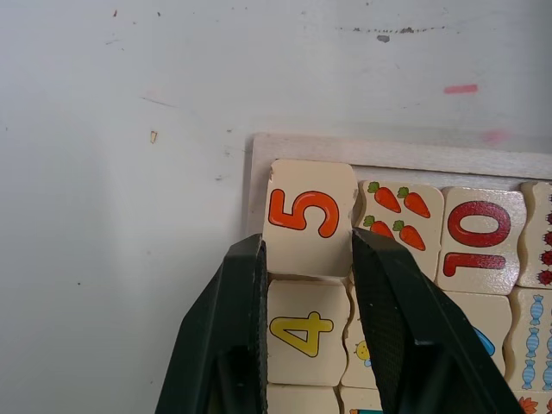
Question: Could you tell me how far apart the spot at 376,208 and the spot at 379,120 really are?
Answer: Approx. 30 mm

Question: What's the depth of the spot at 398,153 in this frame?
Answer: Approx. 114 mm

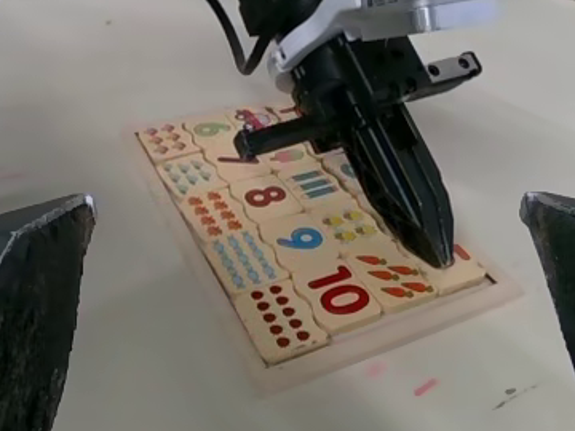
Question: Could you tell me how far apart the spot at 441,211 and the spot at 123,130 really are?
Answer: Approx. 199 mm

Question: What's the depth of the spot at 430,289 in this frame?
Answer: Approx. 275 mm

